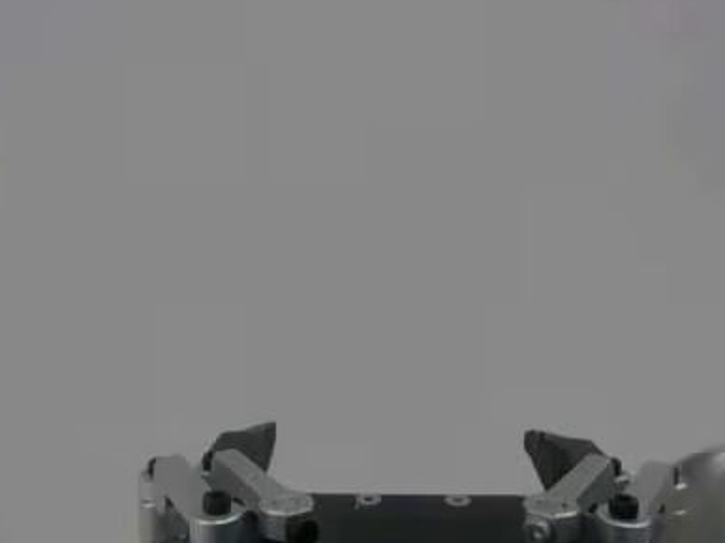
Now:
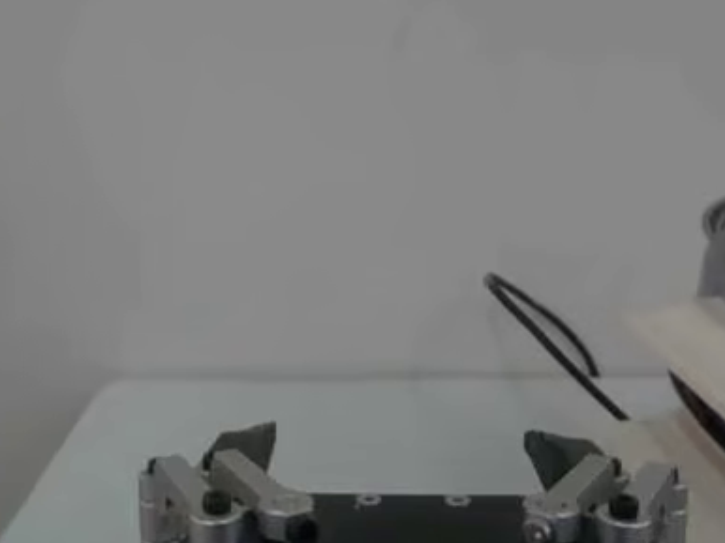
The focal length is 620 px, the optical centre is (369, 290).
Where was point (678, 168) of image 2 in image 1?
[592, 396]
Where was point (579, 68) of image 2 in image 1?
[471, 350]
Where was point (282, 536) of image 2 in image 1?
on the gripper
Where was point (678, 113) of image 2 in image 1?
[572, 353]
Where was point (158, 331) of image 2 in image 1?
out of view
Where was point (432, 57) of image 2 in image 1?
[341, 385]
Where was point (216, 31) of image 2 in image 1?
[143, 429]
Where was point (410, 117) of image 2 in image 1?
[338, 440]
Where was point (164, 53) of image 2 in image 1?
[101, 464]
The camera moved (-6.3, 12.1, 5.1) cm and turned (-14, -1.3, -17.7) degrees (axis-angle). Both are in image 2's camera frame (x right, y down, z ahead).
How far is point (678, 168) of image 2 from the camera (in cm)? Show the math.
Match in image 1: (592, 396)
Lens distortion: small
Without the rotation = (592, 396) rotated by (14, 1.3, 17.7) degrees = (583, 310)
Disparity in y = 310 - 168 = 142 px
Pixels from centre = 310 - 290 = 20 px
Depth = (focal length * move down - pixels from centre * move ahead) / disparity = (620 * 12.1 - 20 * 5.1) / 142 = (7502 - 102) / 142 = 7400 / 142 = 52.1 cm
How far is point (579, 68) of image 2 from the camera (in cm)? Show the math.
Match in image 1: (471, 350)
Lens distortion: small
Without the rotation = (471, 350) rotated by (14, 1.3, 17.7) degrees = (486, 231)
Disparity in y = 231 - 68 = 163 px
Pixels from centre = 231 - 290 = -59 px
Depth = (focal length * move down - pixels from centre * move ahead) / disparity = (620 * 12.1 - (-59) * 5.1) / 163 = (7502 - (-300.9)) / 163 = 7802.9 / 163 = 47.9 cm
